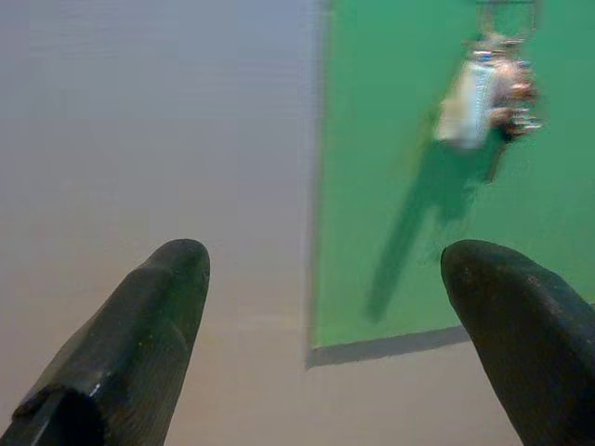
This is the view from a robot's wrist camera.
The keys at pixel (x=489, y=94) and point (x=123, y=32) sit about 19.5 cm from each other.
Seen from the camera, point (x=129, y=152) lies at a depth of 21.7 cm.
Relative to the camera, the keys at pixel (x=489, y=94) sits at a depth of 20.9 cm.
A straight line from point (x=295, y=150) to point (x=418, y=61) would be 8.8 cm long.
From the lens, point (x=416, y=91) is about 22.3 cm away.
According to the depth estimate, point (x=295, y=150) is 23.8 cm from the camera.
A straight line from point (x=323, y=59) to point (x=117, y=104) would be 11.3 cm long.
